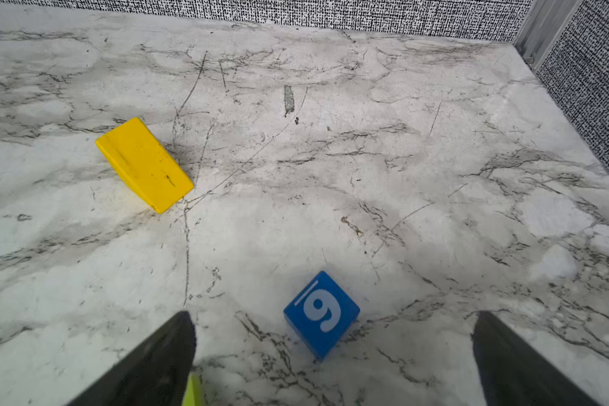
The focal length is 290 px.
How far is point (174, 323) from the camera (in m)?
0.087
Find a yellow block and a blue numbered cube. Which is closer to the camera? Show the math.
Yellow block: at (138, 157), depth ≈ 19.0 cm
Blue numbered cube: at (323, 311), depth ≈ 15.1 cm
Depths: 15.1 < 19.0
Answer: blue numbered cube
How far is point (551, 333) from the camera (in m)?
0.167
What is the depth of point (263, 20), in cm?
41.0
